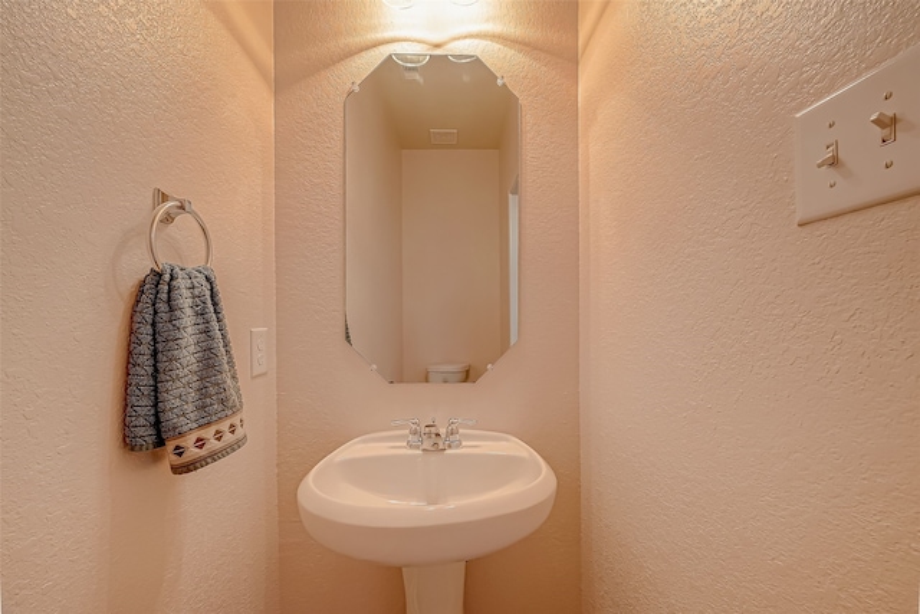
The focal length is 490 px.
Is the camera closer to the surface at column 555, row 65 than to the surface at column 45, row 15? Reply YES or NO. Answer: NO.
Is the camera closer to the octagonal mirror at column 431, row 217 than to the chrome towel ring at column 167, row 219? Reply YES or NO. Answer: NO.
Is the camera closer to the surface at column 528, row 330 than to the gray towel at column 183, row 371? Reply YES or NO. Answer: NO.
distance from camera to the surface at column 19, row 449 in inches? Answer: 25.0
